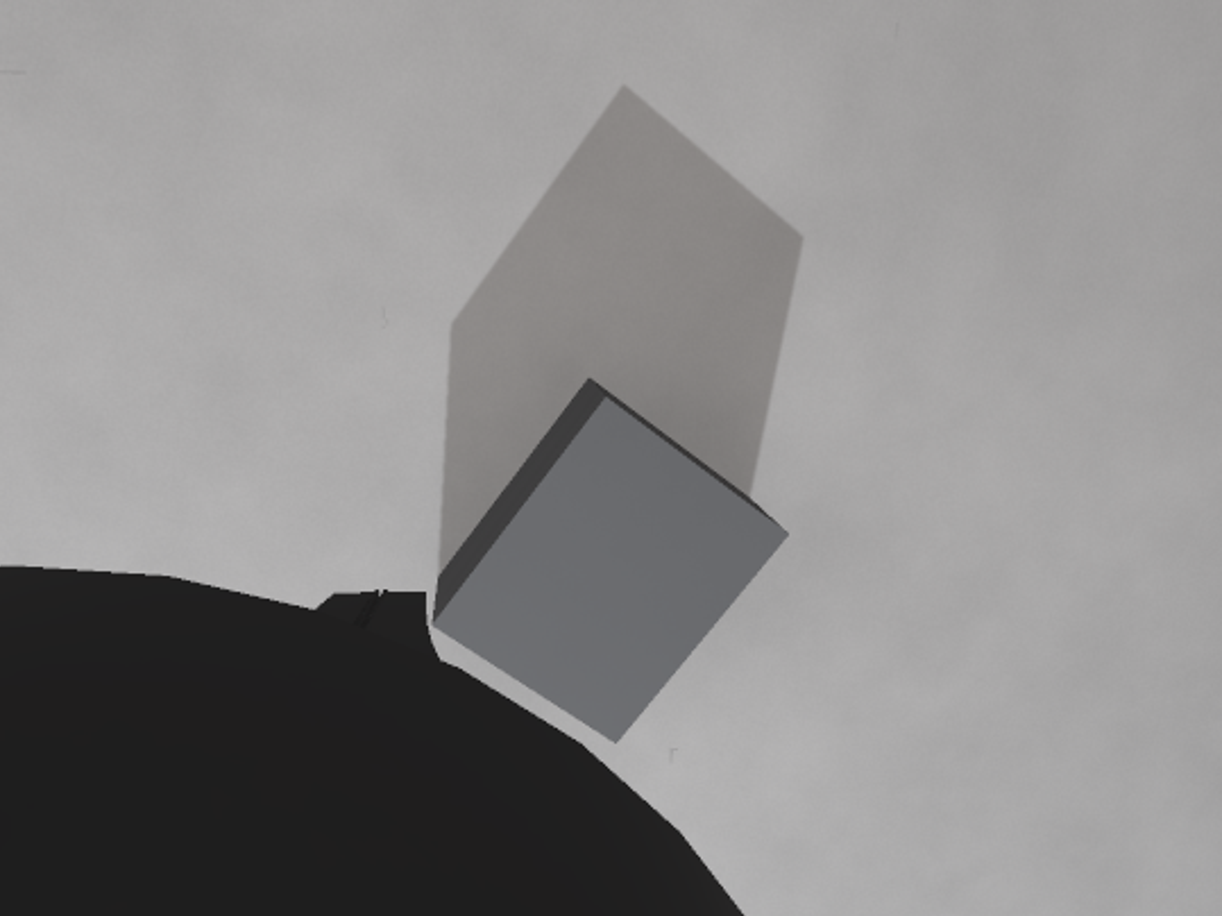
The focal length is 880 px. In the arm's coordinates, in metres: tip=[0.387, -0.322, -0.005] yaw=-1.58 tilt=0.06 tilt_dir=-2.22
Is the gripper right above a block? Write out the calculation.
Block: pixel (601, 563)
Going straight down, the gripper lands at: (410, 517)
Gap right in the picture ≈ 0.041 m
Gap up in the picture ≈ -0.003 m
Picture right, in the arm's axes = (cos(yaw), sin(yaw)) = (cos(-1.58), sin(-1.58)) = (-0.009, -1.000)
Picture up, in the arm's axes = (-sin(yaw), cos(yaw)) = (1.000, -0.009)
Move = gap right × picture right + gap up × picture up = 0.041 × (-0.009, -1.000) + (-0.003) × (1.000, -0.009) = (-0.003, -0.041) m
Target = tip + move = (0.387, -0.322) + (-0.003, -0.041) = (0.384, -0.363) m
Distance to move = √((-0.003)² + (-0.041)²) = 0.041 m
Lined up (within 0.02 m)? 0.041 ≥ 0.02, so no
